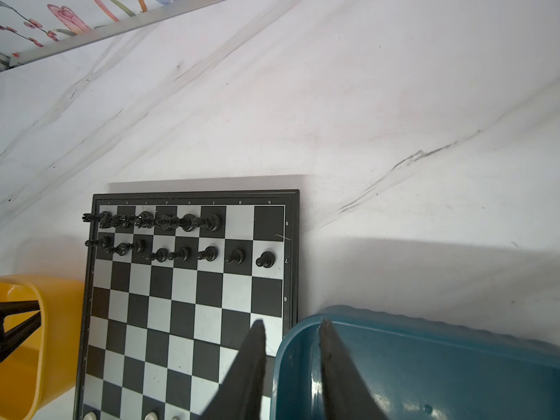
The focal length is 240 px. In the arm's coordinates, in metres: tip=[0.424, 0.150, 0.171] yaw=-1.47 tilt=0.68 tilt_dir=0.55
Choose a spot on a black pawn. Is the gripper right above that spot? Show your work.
Black pawn: pixel (265, 261)
Spot straight below the gripper: (338, 271)
Offset right in the picture ≈ -0.065 m
Offset up in the picture ≈ 0.011 m
Picture right, in the arm's axes = (cos(yaw), sin(yaw)) = (cos(-1.47), sin(-1.47)) = (0.101, -0.995)
Picture up, in the arm's axes = (-sin(yaw), cos(yaw)) = (0.995, 0.101)
Move = offset right × picture right + offset up × picture up = -0.065 × (0.101, -0.995) + 0.011 × (0.995, 0.101) = (0.004, 0.066) m
Target = tip + move = (0.424, 0.150) + (0.004, 0.066) = (0.428, 0.216) m
Distance to move = √(0.004² + 0.066²) = 0.066 m
Lined up (within 0.02 m)? 0.066 ≥ 0.02, so no
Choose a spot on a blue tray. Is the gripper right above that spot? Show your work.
Blue tray: pixel (437, 371)
Spot straight below the gripper: (338, 271)
Offset right in the picture ≈ 0.084 m
Offset up in the picture ≈ -0.076 m
Picture right, in the arm's axes = (cos(yaw), sin(yaw)) = (cos(-1.47), sin(-1.47)) = (0.101, -0.995)
Picture up, in the arm's axes = (-sin(yaw), cos(yaw)) = (0.995, 0.101)
Move = offset right × picture right + offset up × picture up = 0.084 × (0.101, -0.995) + (-0.076) × (0.995, 0.101) = (-0.067, -0.091) m
Target = tip + move = (0.424, 0.150) + (-0.067, -0.091) = (0.357, 0.059) m
Distance to move = √((-0.067)² + (-0.091)²) = 0.113 m
Lined up (within 0.02 m)? 0.113 ≥ 0.02, so no
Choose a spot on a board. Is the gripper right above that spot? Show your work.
Board: pixel (169, 315)
Spot straight below the gripper: (338, 271)
Offset right in the picture ≈ -0.199 m
Offset up in the picture ≈ -0.055 m
Picture right, in the arm's axes = (cos(yaw), sin(yaw)) = (cos(-1.47), sin(-1.47)) = (0.101, -0.995)
Picture up, in the arm's axes = (-sin(yaw), cos(yaw)) = (0.995, 0.101)
Move = offset right × picture right + offset up × picture up = -0.199 × (0.101, -0.995) + (-0.055) × (0.995, 0.101) = (-0.075, 0.192) m
Target = tip + move = (0.424, 0.150) + (-0.075, 0.192) = (0.349, 0.342) m
Distance to move = √((-0.075)² + 0.192²) = 0.206 m
Lined up (within 0.02 m)? 0.206 ≥ 0.02, so no
